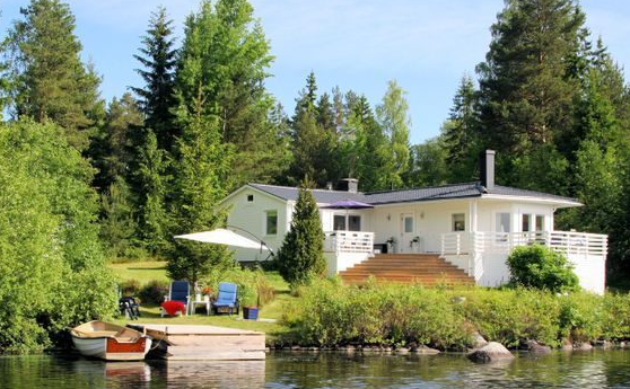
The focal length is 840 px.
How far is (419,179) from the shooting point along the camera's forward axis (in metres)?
66.9

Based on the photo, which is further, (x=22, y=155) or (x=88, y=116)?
(x=88, y=116)

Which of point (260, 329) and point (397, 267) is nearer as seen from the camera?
point (260, 329)

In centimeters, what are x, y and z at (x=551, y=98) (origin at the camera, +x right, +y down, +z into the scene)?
(1509, -612, 5325)

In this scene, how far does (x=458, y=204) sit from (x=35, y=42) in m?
29.5

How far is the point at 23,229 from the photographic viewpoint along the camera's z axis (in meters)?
22.3

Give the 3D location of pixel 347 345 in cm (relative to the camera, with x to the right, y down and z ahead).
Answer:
(95, 445, 2452)

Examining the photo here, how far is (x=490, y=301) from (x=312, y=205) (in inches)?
388

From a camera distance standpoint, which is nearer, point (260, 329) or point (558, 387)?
point (558, 387)

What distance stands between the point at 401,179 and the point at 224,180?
2069 centimetres

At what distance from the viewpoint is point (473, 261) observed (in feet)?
109

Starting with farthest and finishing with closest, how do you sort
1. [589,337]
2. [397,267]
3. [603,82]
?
1. [603,82]
2. [397,267]
3. [589,337]

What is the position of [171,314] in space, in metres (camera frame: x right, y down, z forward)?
(-4.43, 3.68, 25.71)

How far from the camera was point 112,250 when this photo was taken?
135ft

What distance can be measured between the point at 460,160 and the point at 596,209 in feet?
76.2

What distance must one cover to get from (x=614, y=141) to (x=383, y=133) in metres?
22.7

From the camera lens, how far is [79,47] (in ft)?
182

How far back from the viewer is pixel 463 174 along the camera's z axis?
59.3 m

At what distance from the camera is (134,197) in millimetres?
47224

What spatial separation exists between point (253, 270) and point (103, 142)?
2290cm

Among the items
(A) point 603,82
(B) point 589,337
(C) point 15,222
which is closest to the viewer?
(C) point 15,222

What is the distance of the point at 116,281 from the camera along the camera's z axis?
80.6 ft

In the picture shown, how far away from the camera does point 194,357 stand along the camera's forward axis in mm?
21468
